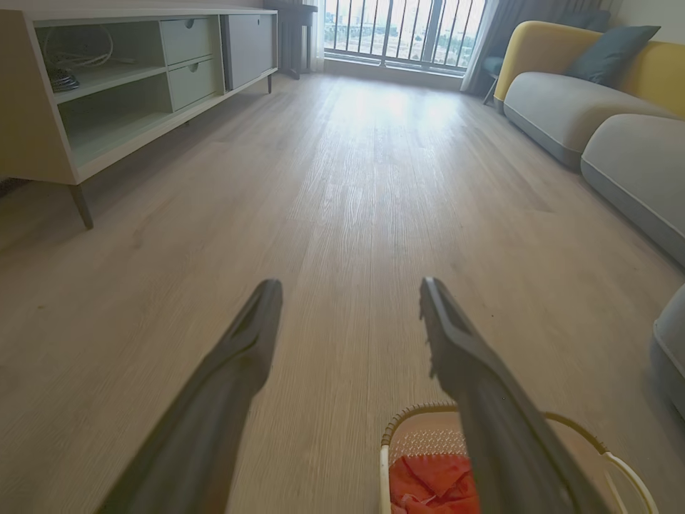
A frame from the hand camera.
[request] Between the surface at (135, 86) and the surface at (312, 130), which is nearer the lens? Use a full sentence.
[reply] Weighing the surface at (312, 130) against the surface at (135, 86) for camera distance, the nearer is the surface at (135, 86).
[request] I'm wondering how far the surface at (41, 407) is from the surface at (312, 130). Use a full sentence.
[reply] The 3D distance between the surface at (312, 130) and the surface at (41, 407) comes to 5.4 feet.
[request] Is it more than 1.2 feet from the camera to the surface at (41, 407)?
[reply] yes
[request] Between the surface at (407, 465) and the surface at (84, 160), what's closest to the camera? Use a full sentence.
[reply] In this photo, of the surface at (407, 465) and the surface at (84, 160), the one closer to the camera is the surface at (407, 465).
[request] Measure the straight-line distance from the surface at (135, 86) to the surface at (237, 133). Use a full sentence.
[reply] The surface at (237, 133) lies at a distance from the surface at (135, 86) of about 1.8 feet.
